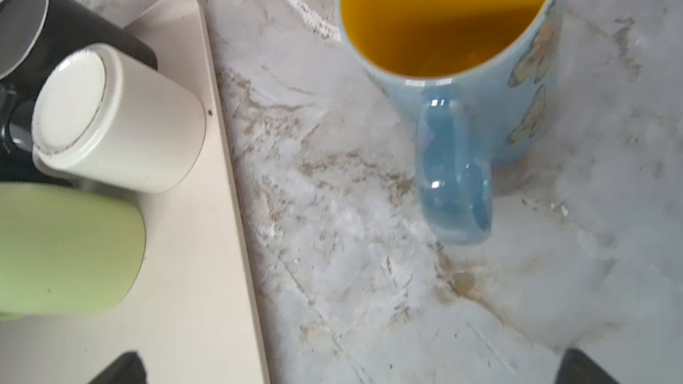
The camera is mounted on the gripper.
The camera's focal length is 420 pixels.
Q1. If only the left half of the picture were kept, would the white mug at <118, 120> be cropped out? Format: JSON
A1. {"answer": "no"}

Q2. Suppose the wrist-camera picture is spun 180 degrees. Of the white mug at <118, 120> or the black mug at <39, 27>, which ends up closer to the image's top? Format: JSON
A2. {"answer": "the white mug"}

